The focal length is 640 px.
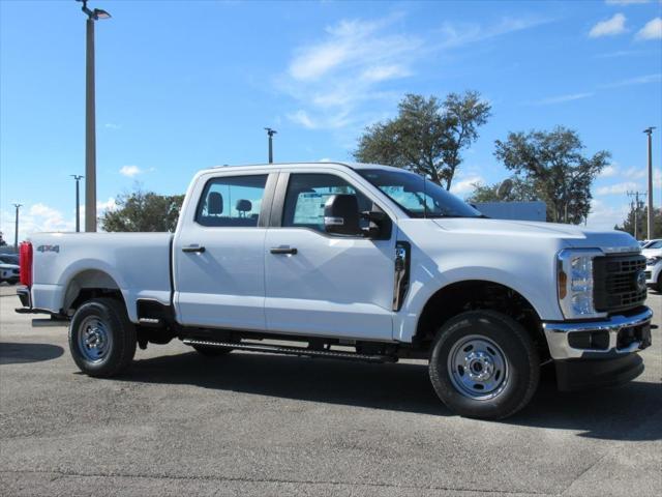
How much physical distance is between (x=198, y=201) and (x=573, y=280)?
12.0 feet

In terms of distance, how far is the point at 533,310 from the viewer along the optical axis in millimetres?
5105

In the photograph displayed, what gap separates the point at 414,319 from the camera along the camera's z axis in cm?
520

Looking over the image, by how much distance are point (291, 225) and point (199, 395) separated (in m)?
1.84

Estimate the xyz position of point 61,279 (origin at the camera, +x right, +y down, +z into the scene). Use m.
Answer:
(-2.98, 0.34, 7.09)

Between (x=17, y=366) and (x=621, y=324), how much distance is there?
6514mm

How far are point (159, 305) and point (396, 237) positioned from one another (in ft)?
8.79

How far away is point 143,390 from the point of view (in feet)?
20.6

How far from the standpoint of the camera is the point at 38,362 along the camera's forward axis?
7.74 metres

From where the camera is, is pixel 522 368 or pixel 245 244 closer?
pixel 522 368

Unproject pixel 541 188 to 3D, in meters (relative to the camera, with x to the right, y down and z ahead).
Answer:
(15.45, -4.37, 47.03)

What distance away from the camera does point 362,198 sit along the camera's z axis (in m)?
5.64

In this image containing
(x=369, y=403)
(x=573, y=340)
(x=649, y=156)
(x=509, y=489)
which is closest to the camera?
(x=509, y=489)

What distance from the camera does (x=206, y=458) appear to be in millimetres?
4246

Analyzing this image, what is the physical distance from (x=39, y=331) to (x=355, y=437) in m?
7.95

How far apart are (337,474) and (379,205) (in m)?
2.37

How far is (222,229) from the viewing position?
20.2ft

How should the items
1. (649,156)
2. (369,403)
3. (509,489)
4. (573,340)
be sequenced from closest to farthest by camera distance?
(509,489) < (573,340) < (369,403) < (649,156)

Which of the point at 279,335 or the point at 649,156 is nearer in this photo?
the point at 279,335

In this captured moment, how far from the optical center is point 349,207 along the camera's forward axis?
5.28 meters

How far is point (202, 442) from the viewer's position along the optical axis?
457 centimetres

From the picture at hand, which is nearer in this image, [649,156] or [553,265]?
[553,265]

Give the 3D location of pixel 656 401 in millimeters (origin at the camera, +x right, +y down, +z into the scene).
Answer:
(2829, 1327, 5570)
